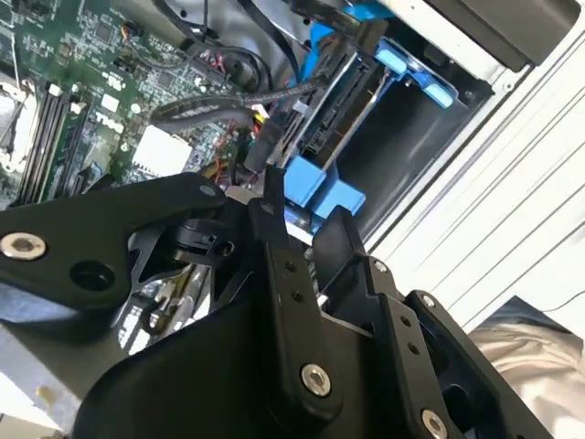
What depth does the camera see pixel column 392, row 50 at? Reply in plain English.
Around 18.0 centimetres.
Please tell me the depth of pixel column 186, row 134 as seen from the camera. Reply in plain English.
About 34.0 centimetres from the camera.
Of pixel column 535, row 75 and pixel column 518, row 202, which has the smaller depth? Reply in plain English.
Pixel column 535, row 75 is nearer.
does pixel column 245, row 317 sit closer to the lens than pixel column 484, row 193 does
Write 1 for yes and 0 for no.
1
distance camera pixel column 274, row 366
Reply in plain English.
Pixel column 274, row 366 sits about 6.6 centimetres away.
